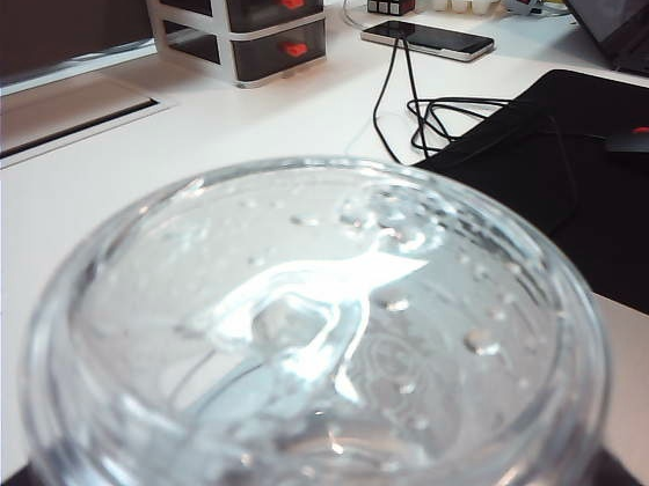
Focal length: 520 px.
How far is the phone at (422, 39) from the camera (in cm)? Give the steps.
True size: about 16.4 cm
Endpoints: (368, 29), (488, 51)
Size in pixels = sqrt((488 - 368)^2 + (51 - 29)^2) = 122 px
Distance from the camera = focal length * true size / size in pixels = 520 * 16.4 / 122 = 69.9 cm
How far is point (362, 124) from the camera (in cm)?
48.2
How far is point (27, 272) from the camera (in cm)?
30.7
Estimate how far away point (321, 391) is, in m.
0.223
